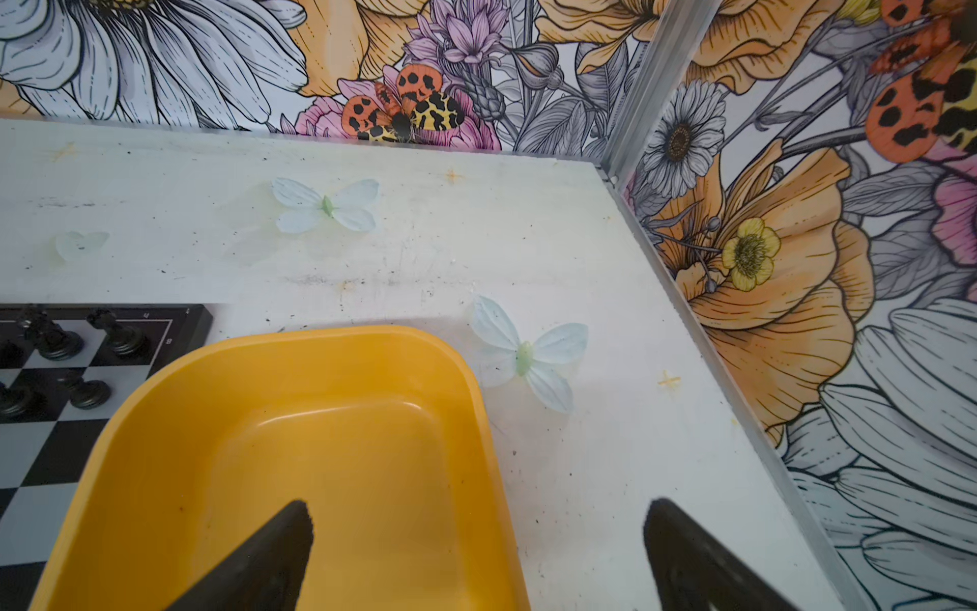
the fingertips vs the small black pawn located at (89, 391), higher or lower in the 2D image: lower
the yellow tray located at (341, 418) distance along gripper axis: 4in
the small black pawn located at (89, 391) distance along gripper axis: 4in
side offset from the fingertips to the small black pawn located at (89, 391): 9in left
